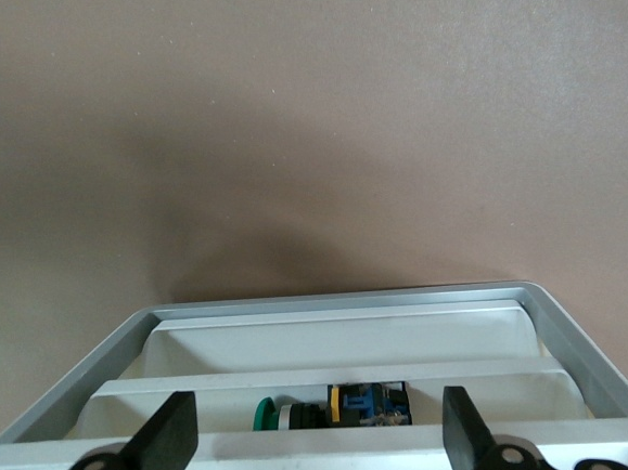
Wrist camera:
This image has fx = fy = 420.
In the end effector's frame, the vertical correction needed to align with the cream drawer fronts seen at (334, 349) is 22 millimetres down.
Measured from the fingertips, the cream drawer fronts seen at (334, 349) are 118 millimetres away.
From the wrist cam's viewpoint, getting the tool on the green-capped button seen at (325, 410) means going down.
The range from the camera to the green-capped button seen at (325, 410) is 204 millimetres.
